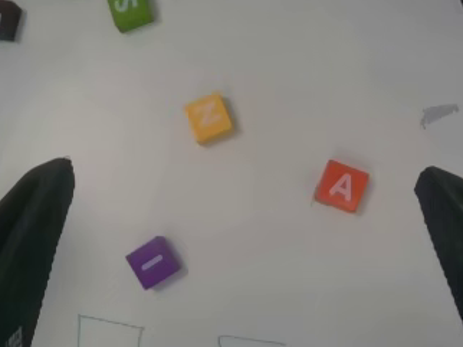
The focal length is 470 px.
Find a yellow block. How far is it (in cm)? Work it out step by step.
Position in the image: (206, 111)
Opposite edges: (201, 100), (216, 137)
Span in pixels = sqrt((216 - 201)^2 + (137 - 100)^2) = 40 px
Actual span: about 3.0 cm
Depth = focal length * actual span / span in pixels = 470 * 3.0 / 40 = 35.2 cm
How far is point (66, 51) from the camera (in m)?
0.384
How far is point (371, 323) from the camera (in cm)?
33.6
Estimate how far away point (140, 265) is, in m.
0.345
